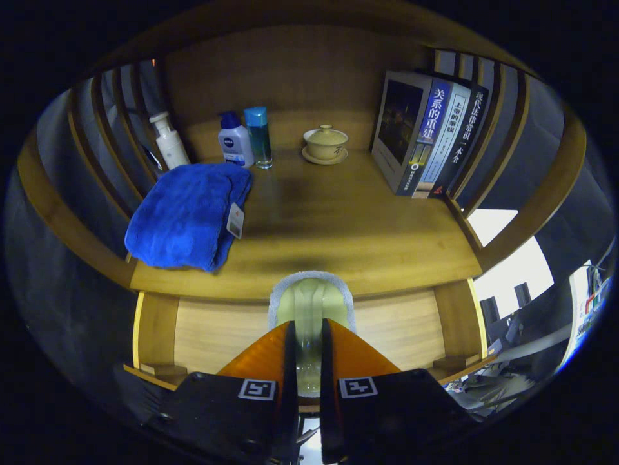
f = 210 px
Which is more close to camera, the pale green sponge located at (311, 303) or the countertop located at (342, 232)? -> The pale green sponge.
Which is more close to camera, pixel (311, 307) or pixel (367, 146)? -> Pixel (311, 307).
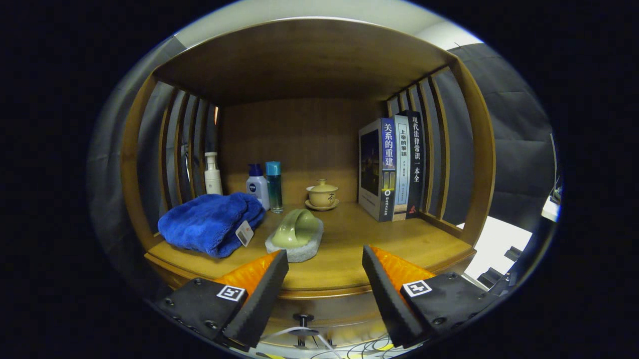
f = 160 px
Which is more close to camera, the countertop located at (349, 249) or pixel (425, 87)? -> The countertop located at (349, 249).
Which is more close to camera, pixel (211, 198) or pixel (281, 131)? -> Pixel (211, 198).
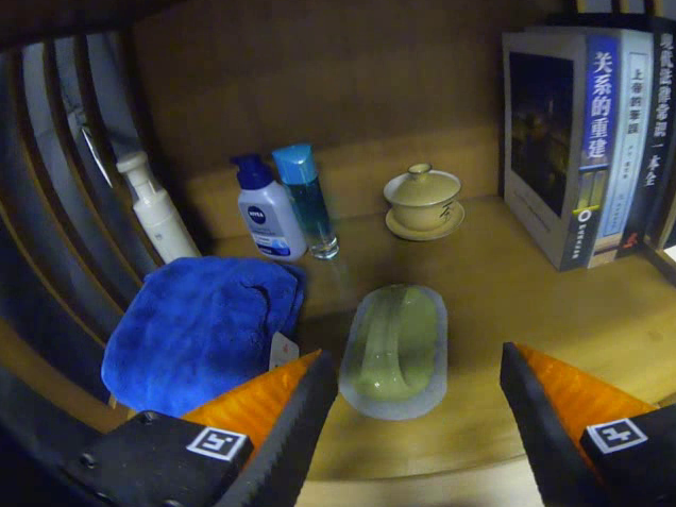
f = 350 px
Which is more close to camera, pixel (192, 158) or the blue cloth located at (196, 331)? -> The blue cloth located at (196, 331).
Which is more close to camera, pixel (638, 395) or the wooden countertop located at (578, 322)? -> Pixel (638, 395).
